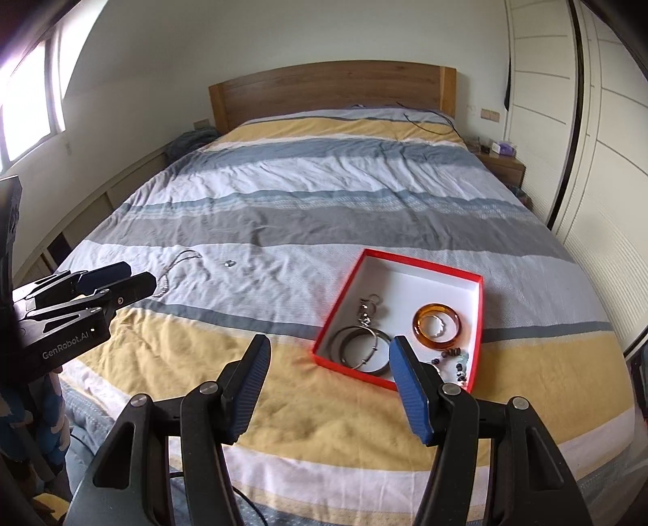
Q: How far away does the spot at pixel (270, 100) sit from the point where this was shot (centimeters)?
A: 148.8 cm
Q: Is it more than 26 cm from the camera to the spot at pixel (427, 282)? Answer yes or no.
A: yes
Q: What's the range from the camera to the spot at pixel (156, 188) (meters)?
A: 0.923 m
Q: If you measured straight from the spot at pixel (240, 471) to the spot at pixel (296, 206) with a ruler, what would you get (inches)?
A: 22.6 in
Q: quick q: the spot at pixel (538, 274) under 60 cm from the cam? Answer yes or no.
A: yes
